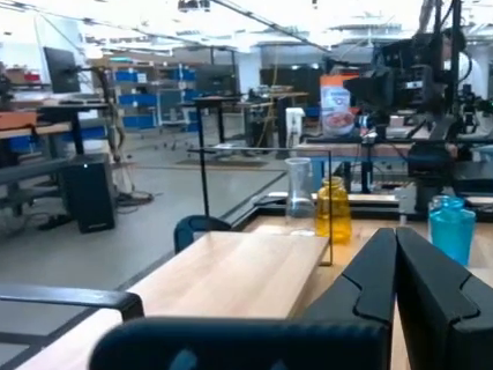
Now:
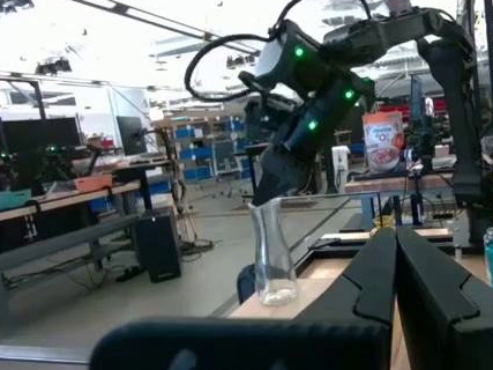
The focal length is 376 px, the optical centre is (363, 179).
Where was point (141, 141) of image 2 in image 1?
[73, 79]
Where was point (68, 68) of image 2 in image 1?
out of view
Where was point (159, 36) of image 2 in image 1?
out of view
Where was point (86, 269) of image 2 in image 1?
[1, 214]
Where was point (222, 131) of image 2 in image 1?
[169, 78]
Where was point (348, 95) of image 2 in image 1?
moved
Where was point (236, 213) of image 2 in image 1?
[180, 167]
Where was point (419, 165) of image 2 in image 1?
[373, 134]
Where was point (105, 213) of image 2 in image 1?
[27, 155]
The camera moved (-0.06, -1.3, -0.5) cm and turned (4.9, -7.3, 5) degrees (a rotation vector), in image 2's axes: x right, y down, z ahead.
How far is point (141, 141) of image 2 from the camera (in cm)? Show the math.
Match in image 1: (73, 79)
Lens distortion: small
Without the rotation = (73, 79) rotated by (-4.9, 7.3, -5) degrees = (141, 141)
Parallax in x = 141 − 141 = 0 px, too small to triangulate
Depth ≈ 455.3 cm
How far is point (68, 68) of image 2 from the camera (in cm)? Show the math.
Match in image 1: out of view, so can't triangulate
Depth ≈ 454.3 cm
